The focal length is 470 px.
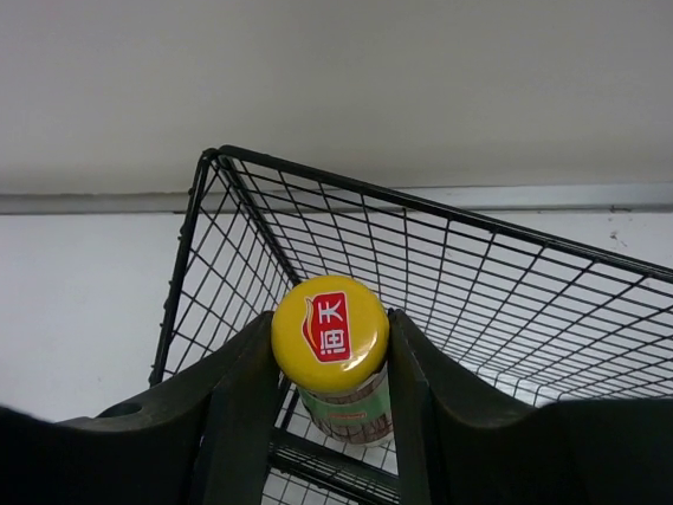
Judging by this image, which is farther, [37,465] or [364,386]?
[364,386]

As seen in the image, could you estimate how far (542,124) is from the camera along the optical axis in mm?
329

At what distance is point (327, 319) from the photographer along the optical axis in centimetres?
12.8

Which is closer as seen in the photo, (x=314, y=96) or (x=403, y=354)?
(x=403, y=354)

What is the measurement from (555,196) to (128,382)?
14.82 inches

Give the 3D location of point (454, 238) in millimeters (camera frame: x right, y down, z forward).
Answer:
(95, -11, 371)

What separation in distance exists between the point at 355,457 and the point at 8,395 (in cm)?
27.5

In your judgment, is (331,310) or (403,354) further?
(331,310)

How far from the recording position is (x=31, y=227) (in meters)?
0.425

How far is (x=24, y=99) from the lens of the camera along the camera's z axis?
330 millimetres

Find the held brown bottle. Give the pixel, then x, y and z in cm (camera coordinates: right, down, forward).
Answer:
[349, 408], at (0.4, 4.6, 13.7)

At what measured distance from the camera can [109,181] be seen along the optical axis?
0.423 m

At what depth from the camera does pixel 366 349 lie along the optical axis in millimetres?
123

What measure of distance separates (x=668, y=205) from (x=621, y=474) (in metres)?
0.437

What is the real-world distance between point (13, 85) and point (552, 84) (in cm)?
35.5

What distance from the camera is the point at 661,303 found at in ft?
1.100

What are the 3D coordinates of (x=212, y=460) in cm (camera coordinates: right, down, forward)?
(-1.9, 3.3, 7.3)

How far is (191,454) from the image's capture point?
0.211ft
